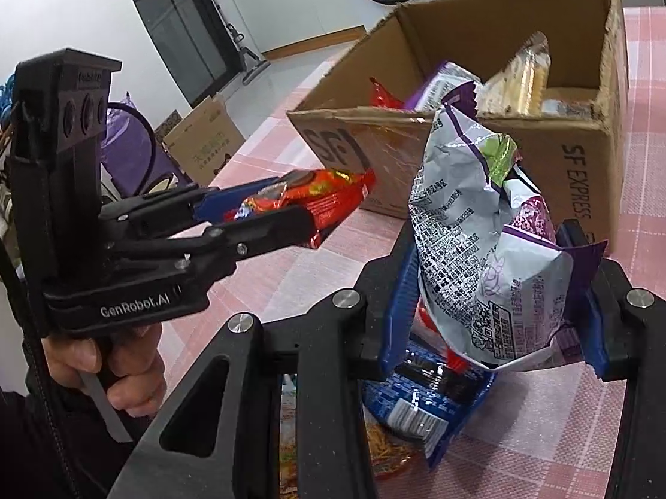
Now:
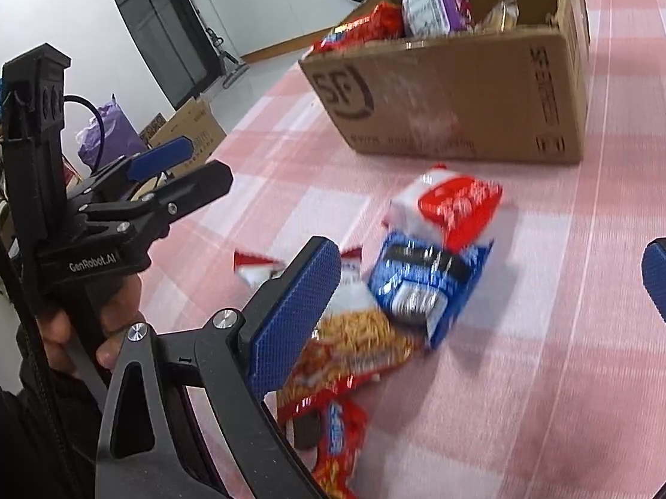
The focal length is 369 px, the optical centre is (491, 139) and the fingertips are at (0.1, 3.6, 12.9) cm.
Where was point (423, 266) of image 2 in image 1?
[423, 383]
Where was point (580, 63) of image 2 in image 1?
[620, 132]
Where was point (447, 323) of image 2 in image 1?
[446, 443]
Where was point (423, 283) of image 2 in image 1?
[422, 402]
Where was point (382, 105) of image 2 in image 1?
[382, 174]
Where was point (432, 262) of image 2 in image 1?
[433, 380]
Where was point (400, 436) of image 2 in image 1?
out of view
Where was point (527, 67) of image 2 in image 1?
[558, 160]
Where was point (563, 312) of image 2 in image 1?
[575, 437]
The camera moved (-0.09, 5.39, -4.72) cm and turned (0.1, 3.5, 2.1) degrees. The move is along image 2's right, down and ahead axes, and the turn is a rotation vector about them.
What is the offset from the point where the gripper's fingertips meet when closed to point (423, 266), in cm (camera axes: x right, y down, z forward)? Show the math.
Same point in image 1: (423, 383)
Lens distortion: too large to triangulate
Estimated depth ≈ 20.2 cm
Right of the camera ≈ -4.0 cm
Down from the camera ≈ 7.3 cm
Offset = (right, down, depth) - fingertips = (-4.0, 7.3, 20.2) - (0.1, 3.6, 12.9) = (-4.1, 3.7, 7.3) cm
Between the fingers? no
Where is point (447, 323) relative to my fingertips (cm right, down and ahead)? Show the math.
Same point in image 1: (446, 443)
Lens distortion: too large to triangulate
Estimated depth ≈ 18.8 cm
Right of the camera ≈ -2.5 cm
Down from the camera ≈ 10.4 cm
Offset = (right, down, depth) - fingertips = (-2.5, 10.4, 18.8) - (0.1, 3.6, 12.9) = (-2.6, 6.8, 5.9) cm
Between the fingers? no
